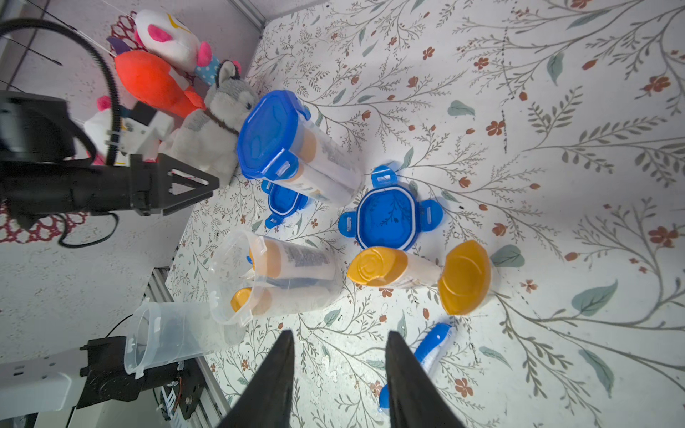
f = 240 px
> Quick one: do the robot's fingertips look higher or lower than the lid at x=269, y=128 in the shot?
lower
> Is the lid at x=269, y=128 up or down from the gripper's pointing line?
up
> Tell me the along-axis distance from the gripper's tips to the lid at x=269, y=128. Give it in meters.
0.177
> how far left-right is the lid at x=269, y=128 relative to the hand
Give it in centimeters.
7.0 to the left
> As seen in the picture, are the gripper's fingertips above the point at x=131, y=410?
yes
